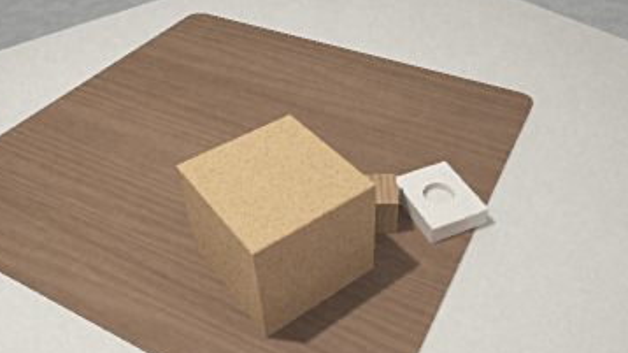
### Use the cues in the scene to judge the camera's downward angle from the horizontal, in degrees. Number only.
42

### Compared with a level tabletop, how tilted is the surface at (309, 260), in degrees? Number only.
90

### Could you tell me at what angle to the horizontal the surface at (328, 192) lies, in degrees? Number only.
0

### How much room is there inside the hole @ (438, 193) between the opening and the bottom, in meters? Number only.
0.007

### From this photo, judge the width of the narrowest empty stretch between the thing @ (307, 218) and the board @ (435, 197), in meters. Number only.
0.049

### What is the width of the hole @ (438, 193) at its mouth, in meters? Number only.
0.024

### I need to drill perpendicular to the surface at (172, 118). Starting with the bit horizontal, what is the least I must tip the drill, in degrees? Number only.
90

